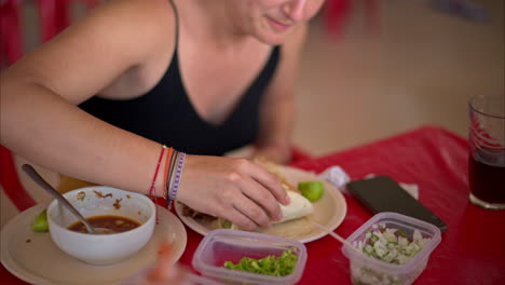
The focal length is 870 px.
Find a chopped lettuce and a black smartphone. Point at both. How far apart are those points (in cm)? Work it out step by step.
Chopped lettuce: pixel (267, 265), depth ≈ 102.2 cm
Black smartphone: pixel (391, 199), depth ≈ 124.2 cm
Gap in the image plane ≈ 19.1 cm
Depth gap = 124.2 - 102.2 = 22.0 cm
Total distance = √(gap in the image plane² + depth gap²) = √(19.1² + 22.0²) = 29.1 cm
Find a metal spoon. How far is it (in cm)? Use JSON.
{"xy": [62, 200], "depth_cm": 106.7}
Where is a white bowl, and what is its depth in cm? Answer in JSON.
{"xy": [101, 207], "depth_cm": 112.0}
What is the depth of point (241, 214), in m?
1.107
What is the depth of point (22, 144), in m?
1.062
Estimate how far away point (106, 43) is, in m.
1.210
